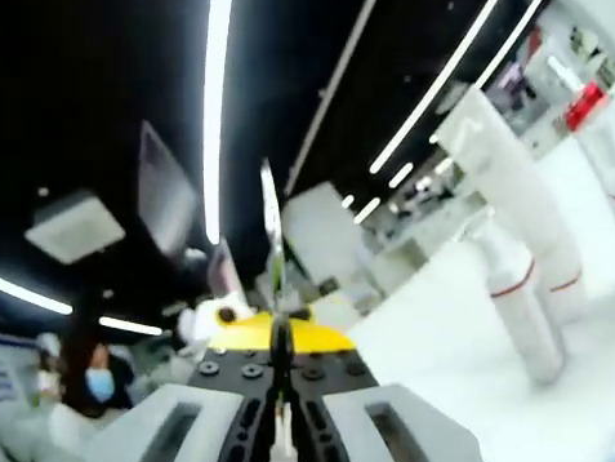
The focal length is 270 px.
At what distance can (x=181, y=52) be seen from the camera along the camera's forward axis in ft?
5.640

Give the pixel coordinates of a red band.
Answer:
(516, 288)

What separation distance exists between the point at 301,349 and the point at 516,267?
0.378 ft

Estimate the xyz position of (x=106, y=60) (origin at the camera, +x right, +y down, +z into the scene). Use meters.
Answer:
(-1.521, -1.269, 1.356)

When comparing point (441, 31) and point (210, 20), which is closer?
point (210, 20)

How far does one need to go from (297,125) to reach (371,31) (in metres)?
1.605

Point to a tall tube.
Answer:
(509, 182)

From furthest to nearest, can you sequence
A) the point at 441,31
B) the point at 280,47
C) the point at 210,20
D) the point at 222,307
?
the point at 441,31 > the point at 280,47 > the point at 210,20 > the point at 222,307

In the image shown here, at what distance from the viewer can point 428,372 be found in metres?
0.243

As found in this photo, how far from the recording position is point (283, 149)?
12.321 feet

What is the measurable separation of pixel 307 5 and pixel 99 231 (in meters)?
3.223

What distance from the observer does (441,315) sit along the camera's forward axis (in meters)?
0.367

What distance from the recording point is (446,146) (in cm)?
18.6

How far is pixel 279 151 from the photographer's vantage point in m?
3.757

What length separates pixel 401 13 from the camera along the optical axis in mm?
2329

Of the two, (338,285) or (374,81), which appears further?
(338,285)

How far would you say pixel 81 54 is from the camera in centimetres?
117.0

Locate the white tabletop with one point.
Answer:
(598, 408)

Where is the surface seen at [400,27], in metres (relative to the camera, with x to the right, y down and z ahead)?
(1.217, -2.433, 2.546)

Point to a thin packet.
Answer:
(271,232)

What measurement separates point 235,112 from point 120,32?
5.153 feet
